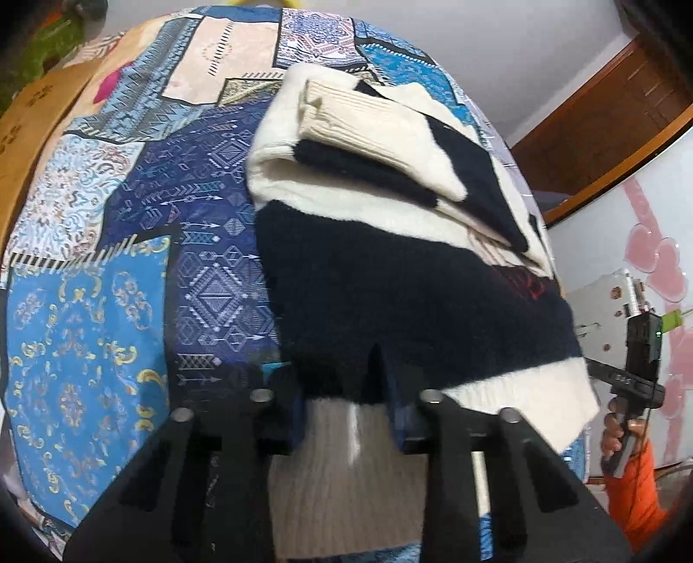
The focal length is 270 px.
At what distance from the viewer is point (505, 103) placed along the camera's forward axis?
4.780 feet

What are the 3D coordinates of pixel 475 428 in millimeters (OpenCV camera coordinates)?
(38, 44, 64)

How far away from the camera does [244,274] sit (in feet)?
0.455

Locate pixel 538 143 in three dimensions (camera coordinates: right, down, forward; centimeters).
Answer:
(158.9, -113.2, 157.0)

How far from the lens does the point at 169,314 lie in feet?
0.381

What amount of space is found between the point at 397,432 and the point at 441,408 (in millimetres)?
16

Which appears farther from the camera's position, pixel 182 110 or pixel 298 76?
pixel 182 110

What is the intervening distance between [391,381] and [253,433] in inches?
1.95

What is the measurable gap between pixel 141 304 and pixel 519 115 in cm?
253.1

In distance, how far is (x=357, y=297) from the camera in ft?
0.422

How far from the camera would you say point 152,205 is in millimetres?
139

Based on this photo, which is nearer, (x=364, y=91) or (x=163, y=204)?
(x=163, y=204)

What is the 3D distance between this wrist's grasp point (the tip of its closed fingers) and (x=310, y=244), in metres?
0.058

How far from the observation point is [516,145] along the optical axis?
5.824ft

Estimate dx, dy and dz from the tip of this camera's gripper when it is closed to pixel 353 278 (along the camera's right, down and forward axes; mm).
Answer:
(3, -35, 2)

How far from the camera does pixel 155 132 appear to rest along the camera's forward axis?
0.198 meters

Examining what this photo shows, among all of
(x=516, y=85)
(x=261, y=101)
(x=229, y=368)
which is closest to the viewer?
(x=229, y=368)

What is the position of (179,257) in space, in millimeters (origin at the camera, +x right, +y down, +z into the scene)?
(-94, -12, 127)

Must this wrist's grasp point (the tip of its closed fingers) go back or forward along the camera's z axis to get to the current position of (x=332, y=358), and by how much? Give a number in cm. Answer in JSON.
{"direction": "back", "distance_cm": 2.0}

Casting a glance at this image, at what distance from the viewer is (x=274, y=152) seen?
14.2 cm

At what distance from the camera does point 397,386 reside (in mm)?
85

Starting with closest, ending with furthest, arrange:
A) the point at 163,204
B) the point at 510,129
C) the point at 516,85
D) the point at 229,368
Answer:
the point at 229,368, the point at 163,204, the point at 516,85, the point at 510,129

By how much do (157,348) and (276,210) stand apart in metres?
0.103

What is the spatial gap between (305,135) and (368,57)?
1.438 feet

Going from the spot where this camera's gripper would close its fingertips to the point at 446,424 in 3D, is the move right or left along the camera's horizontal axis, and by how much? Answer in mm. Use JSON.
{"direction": "right", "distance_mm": 29}

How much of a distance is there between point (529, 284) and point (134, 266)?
0.285 metres

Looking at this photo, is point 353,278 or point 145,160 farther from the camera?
point 145,160
